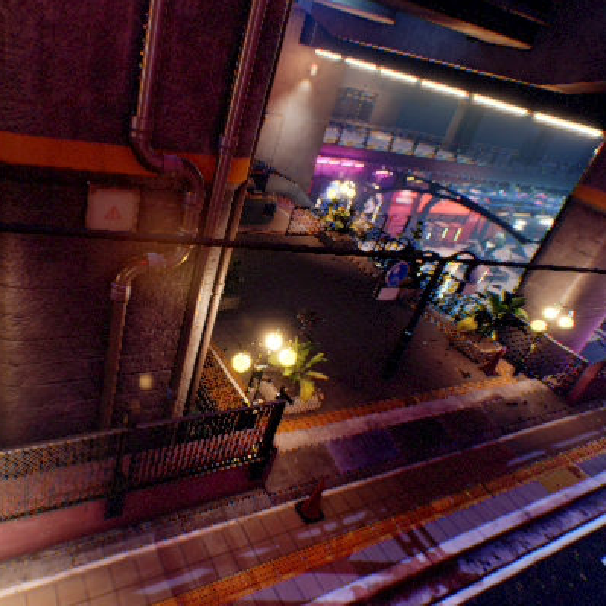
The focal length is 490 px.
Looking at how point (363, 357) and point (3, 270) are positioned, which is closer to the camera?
point (3, 270)

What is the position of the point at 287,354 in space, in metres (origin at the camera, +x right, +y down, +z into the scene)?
(-0.31, 0.85, 8.10)

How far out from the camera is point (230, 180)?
6420mm

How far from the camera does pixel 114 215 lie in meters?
5.61

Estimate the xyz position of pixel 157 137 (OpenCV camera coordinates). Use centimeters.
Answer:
(-172, -192, 554)

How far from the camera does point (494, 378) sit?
1383cm

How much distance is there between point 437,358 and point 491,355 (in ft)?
5.26

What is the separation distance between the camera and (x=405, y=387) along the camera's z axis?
12.1m

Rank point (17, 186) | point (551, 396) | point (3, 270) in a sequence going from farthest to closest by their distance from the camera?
point (551, 396)
point (3, 270)
point (17, 186)

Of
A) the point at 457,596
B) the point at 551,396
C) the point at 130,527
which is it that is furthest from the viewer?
the point at 551,396

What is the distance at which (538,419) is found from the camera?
42.7 feet

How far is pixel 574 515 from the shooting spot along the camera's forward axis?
10.6 m

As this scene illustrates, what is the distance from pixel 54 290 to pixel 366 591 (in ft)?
20.3

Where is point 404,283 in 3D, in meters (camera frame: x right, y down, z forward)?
(3.24, -0.61, 16.83)

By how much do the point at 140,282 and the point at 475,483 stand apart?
25.5 feet

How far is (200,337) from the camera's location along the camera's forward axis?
7822mm

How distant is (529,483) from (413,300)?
7.32 metres

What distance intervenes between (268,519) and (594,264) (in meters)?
11.2

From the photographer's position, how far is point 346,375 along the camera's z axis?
11781mm

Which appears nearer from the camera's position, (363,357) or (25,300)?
(25,300)

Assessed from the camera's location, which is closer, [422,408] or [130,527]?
[130,527]

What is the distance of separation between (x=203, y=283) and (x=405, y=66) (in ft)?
52.9

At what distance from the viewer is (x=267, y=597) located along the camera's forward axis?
6662 millimetres
